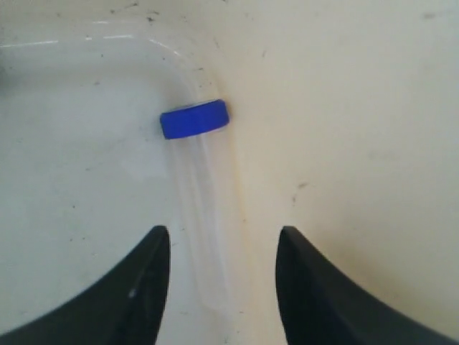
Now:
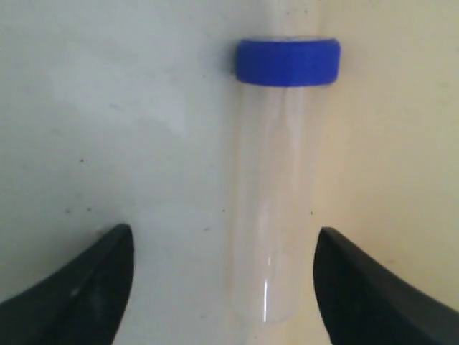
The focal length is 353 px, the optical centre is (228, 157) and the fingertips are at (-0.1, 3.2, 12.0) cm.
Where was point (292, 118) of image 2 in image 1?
[209, 153]
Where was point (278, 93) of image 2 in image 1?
[194, 139]
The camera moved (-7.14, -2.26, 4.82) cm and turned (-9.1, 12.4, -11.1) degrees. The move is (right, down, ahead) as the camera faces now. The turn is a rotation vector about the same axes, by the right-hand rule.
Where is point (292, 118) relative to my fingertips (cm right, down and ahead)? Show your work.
Match in image 1: (209, 153)
Lens distortion: small
With the camera's turn undone = (209, 153) rotated by (9.1, -12.4, 11.1) degrees = (136, 84)
Parallax in x = 136 − 292 = -156 px
Pixels from centre = 136 − 228 = -92 px
Depth = (focal length × move right − pixels from centre × move ahead) ÷ parallax = (353 × (-7.14) − (-92) × 4.82) ÷ (-156) = (-2520.42 − (-443.44)) ÷ (-156) = -2076.98 ÷ (-156) = 13.3 cm
Right of the camera = (x − centre x) × depth ÷ focal length = (292 − 228) × 13.3 ÷ 353 = 2.4 cm
Down from the camera = (y − centre y) × depth ÷ focal length = (118 − 157) × 13.3 ÷ 353 = -1.5 cm
From the fingertips = (right, down, depth) − fingertips = (2.4, -1.5, 13.3) − (-0.1, 3.2, 12.0) = (2.5, -4.7, 1.3) cm
Is that point where the fingertips would close? no
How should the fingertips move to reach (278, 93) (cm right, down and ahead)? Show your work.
Match in image 1: (194, 139)
Lens distortion: small
With the camera's turn undone = (194, 139) rotated by (9.1, -12.4, 11.1) degrees = (123, 65)
Parallax in x = 123 − 278 = -155 px
Pixels from centre = 123 − 228 = -105 px
Depth = (focal length × move right − pixels from centre × move ahead) ÷ parallax = (353 × (-7.14) − (-105) × 4.82) ÷ (-155) = (-2520.42 − (-506.1)) ÷ (-155) = -2014.32 ÷ (-155) = 13.0 cm
Right of the camera = (x − centre x) × depth ÷ focal length = (278 − 228) × 13.0 ÷ 353 = 1.8 cm
Down from the camera = (y − centre y) × depth ÷ focal length = (93 − 157) × 13.0 ÷ 353 = -2.4 cm
From the fingertips = (right, down, depth) − fingertips = (1.8, -2.4, 13.0) − (-0.1, 3.2, 12.0) = (1.9, -5.6, 1.0) cm
Is that point where the fingertips would close? no
